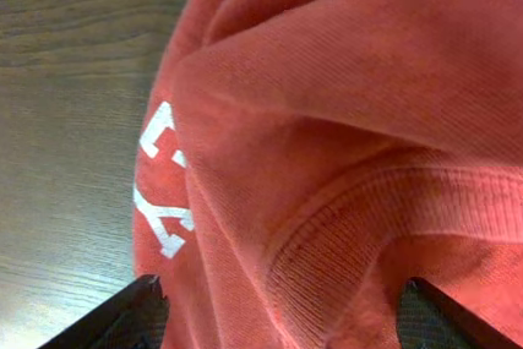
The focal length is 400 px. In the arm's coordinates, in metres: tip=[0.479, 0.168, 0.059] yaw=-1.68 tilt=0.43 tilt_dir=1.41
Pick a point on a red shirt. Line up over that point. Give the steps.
Red shirt: pixel (410, 119)
Going straight down, the gripper lands at: (284, 289)
Error right in the picture ≈ 0.022 m
Error up in the picture ≈ 0.042 m
Picture right, in the arm's axes = (cos(yaw), sin(yaw)) = (cos(-1.68), sin(-1.68)) = (-0.109, -0.994)
Picture up, in the arm's axes = (-sin(yaw), cos(yaw)) = (0.994, -0.109)
Move = error right × picture right + error up × picture up = 0.022 × (-0.109, -0.994) + 0.042 × (0.994, -0.109) = (0.039, -0.026) m
New position = tip + move = (0.479, 0.168) + (0.039, -0.026) = (0.518, 0.142) m
Length of the move = √(0.039² + (-0.026)²) = 0.047 m
Lined up to begin with (within 0.02 m)? 0.047 ≥ 0.02, so no
